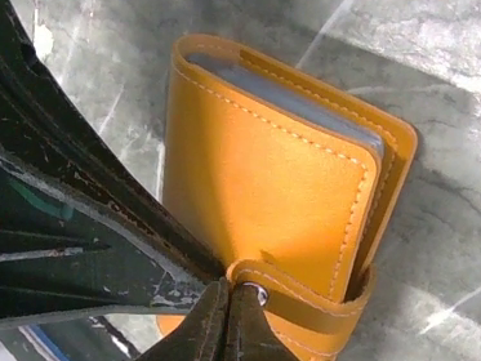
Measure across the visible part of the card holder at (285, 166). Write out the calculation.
Real size ≈ 6.5 cm
Edge pixels: (166, 156), (373, 253)
Size in the image = √((373 - 166)² + (253 - 156)²) = 229 px
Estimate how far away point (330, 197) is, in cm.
12.8
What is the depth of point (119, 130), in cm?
21.9
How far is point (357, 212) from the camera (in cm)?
12.5
